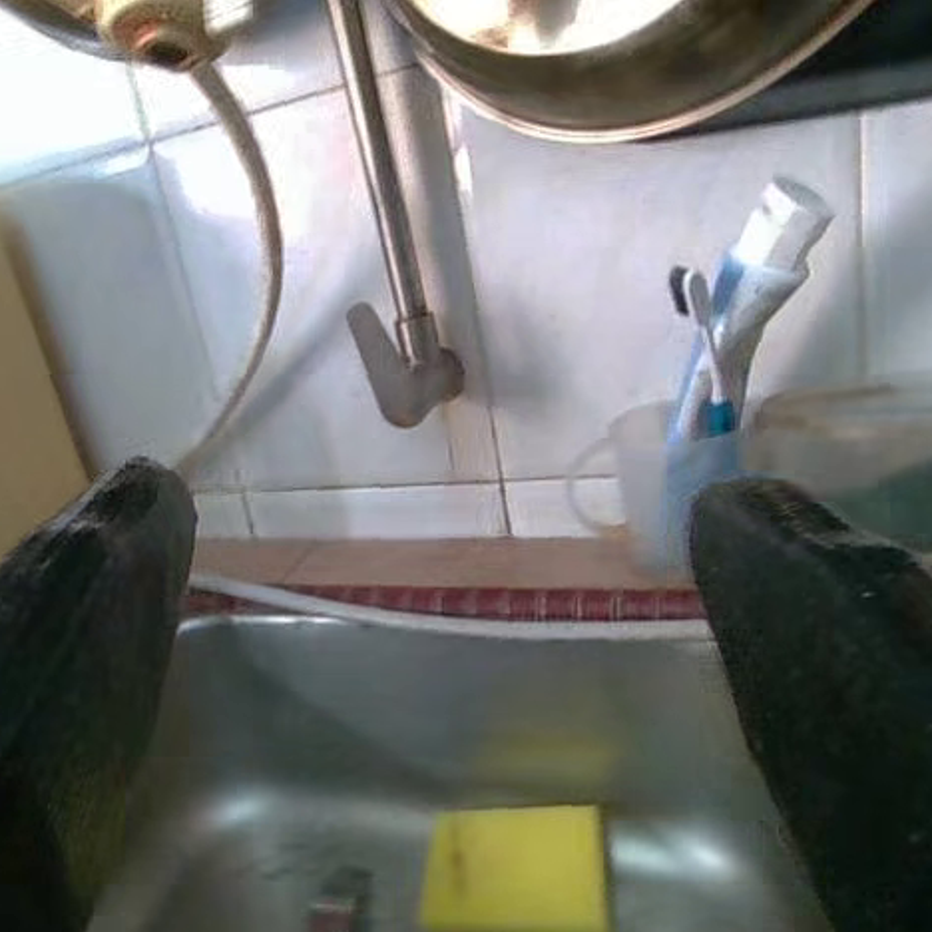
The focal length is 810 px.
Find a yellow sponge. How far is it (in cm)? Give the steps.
Pixel: (514, 877)
Edge pixels: (427, 877), (604, 877)
Apparent span = 604 - 427 = 177 px
Physical span ≈ 9.3 cm
Distance = focal length × physical span / apparent span = 810 × 9.3 / 177 = 42.6 cm
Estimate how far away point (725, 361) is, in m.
0.342
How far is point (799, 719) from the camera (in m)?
0.076
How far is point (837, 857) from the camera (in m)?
0.071
